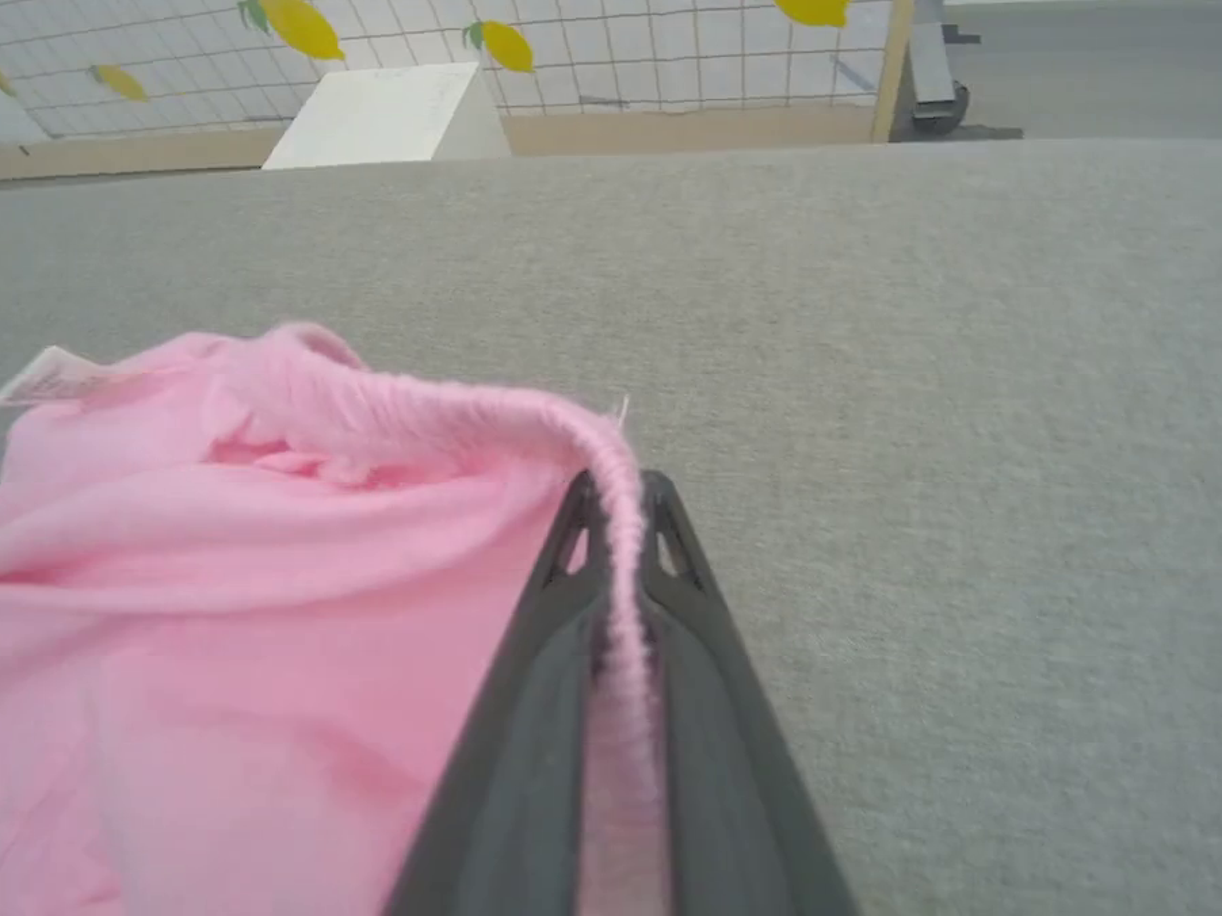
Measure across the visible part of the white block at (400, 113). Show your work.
True span ≈ 24.3 cm
Edge pixels: (293, 119), (495, 109)
Span in the image = √((495 − 293)² + (119 − 109)²) = 202 px
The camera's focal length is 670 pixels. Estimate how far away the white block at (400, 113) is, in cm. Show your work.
Distance = focal length × true span ÷ span in the image = 670 × 24.3 ÷ 202 = 80.6 cm
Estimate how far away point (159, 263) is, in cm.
32.8
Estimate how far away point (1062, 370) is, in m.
0.210
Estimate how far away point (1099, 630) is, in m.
0.168
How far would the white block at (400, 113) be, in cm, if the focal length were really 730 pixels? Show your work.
Distance = focal length × true span ÷ span in the image = 730 × 24.3 ÷ 202 = 87.8 cm
